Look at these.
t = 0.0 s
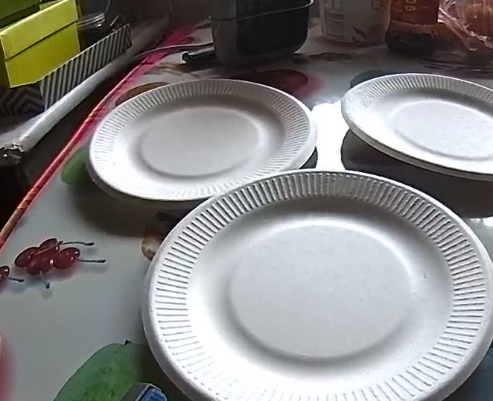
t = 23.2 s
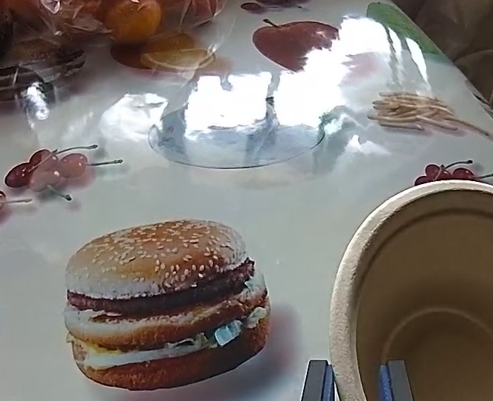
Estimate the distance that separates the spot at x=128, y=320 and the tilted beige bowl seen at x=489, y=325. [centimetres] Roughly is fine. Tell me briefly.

Estimated: 16 cm.

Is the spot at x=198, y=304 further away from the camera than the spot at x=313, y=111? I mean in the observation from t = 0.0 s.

Nope.

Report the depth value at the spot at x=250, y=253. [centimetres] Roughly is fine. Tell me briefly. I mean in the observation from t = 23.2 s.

Approximately 22 cm.

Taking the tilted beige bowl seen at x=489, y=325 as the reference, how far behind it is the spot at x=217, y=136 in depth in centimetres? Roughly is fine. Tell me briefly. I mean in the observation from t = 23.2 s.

Around 10 cm, I think.

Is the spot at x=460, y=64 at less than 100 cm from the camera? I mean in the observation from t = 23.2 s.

Yep.

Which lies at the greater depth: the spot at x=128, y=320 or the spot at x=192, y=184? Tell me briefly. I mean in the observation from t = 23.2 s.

The spot at x=192, y=184 is more distant.

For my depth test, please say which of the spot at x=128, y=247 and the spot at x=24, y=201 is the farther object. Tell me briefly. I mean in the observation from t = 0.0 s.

It's the spot at x=24, y=201.

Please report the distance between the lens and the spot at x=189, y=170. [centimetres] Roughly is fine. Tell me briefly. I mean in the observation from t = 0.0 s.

Somewhere near 32 cm.

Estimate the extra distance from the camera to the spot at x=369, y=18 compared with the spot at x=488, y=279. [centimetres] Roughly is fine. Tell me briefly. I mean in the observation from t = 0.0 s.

The gap is 33 cm.

